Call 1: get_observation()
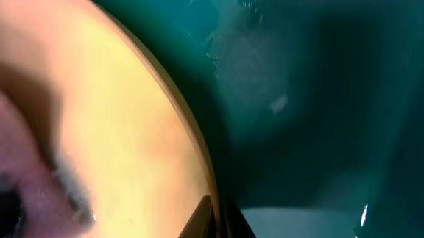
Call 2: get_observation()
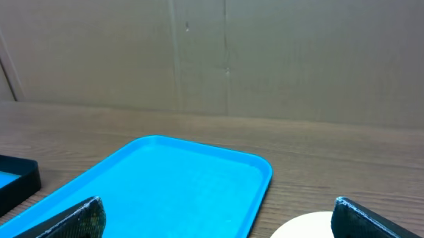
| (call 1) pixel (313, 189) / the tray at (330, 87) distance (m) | 0.038 |
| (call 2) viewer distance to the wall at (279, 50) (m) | 0.541 |
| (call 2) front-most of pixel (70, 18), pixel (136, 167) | pixel (136, 167) |
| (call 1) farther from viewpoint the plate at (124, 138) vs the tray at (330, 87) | plate |
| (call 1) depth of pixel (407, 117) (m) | 0.069 |
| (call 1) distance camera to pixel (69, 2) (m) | 0.090 |
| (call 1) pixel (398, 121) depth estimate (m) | 0.071 |
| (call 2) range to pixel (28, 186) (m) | 0.383 |
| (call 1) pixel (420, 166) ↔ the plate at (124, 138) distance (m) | 0.107 |
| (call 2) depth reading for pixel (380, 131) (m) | 0.507 |
